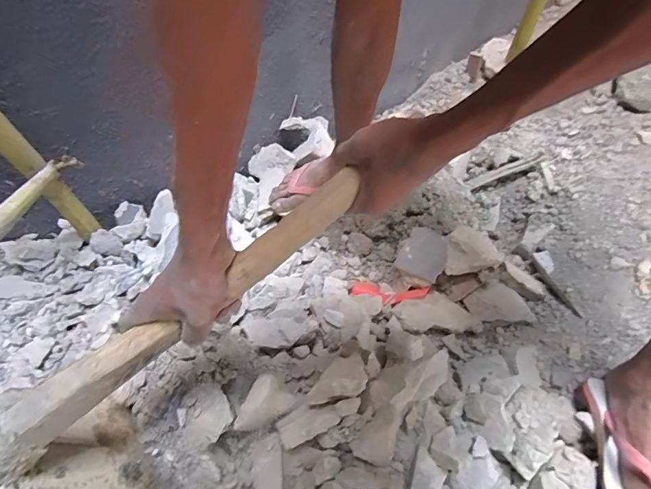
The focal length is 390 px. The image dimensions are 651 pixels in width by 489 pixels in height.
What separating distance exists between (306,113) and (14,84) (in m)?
0.61

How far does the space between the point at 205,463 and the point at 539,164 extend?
887 mm

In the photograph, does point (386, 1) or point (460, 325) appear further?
point (460, 325)

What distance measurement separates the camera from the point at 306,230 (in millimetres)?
393

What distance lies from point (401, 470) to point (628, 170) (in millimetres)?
778

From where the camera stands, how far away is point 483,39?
3.958 feet

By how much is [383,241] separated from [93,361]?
59.6 cm

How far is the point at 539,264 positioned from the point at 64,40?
37.22 inches

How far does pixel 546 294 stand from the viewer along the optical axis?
78.7 centimetres

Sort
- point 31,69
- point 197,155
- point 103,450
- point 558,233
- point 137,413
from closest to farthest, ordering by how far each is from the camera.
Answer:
point 197,155 < point 103,450 < point 137,413 < point 31,69 < point 558,233

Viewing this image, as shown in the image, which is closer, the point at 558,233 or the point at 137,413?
the point at 137,413

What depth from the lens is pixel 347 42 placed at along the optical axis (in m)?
0.58

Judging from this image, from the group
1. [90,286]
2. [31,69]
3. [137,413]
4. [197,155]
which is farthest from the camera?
[90,286]

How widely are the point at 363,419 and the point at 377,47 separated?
20.81 inches

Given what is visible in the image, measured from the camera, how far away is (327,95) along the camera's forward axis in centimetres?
103.4

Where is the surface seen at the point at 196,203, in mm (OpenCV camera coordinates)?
(-109, -34, 330)

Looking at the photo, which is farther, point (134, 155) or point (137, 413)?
point (134, 155)

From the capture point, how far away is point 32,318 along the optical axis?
68.1 cm

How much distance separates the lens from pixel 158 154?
851mm

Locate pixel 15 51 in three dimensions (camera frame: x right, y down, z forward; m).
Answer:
(-0.477, -0.295, 0.604)

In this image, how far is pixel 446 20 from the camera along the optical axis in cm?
112.4

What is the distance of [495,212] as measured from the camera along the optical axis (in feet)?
2.96

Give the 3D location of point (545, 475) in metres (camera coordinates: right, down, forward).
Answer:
(0.318, 0.335, 0.563)
